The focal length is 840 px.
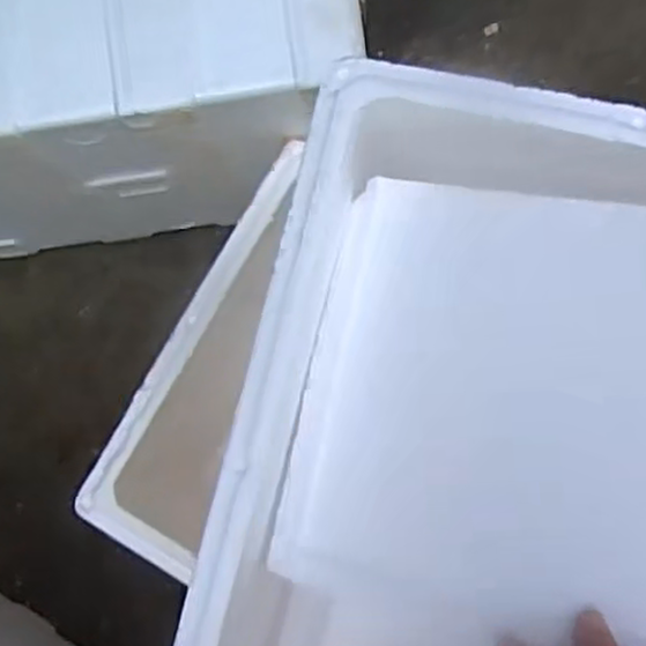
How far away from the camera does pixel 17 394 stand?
1159 mm

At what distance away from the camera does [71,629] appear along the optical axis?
44.81 inches

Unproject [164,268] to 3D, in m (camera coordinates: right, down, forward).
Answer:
(-0.218, -0.075, 1.159)

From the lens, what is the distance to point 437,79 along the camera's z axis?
0.580 m

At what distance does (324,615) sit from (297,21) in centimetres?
53.5

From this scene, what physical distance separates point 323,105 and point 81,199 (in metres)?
0.553

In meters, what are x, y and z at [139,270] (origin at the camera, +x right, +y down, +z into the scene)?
(-0.254, -0.072, 1.167)

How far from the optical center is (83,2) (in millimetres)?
795

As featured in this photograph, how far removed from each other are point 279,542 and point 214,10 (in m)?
0.484

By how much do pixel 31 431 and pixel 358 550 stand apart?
585mm

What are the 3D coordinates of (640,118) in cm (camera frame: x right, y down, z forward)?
(21.5, -13.8, 56.1)

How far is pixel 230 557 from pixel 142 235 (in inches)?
27.76

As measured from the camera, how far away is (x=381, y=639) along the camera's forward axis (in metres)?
0.744

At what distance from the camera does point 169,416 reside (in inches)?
33.92

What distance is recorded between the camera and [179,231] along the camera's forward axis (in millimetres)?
1164

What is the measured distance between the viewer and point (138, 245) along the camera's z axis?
46.13 inches

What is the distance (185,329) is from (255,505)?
347 millimetres

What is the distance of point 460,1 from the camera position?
1.227 meters
